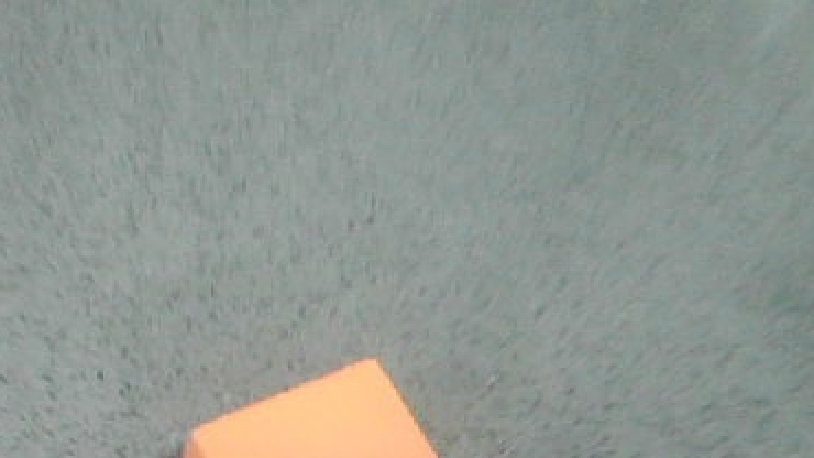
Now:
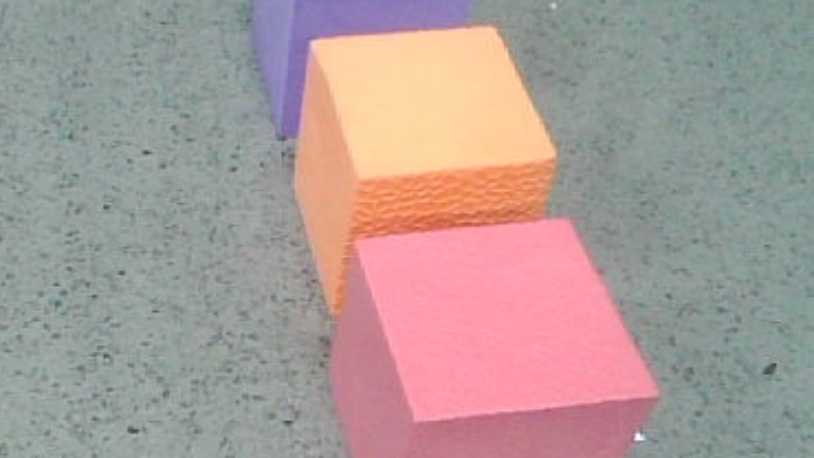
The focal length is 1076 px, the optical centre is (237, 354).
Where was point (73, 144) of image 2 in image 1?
out of view
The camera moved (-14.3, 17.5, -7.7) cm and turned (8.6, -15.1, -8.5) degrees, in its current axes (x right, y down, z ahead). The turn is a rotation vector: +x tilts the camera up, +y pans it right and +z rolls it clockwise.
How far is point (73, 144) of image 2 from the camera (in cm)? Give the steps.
Match in image 1: out of view, so can't triangulate
Estimated depth ~ 38.3 cm
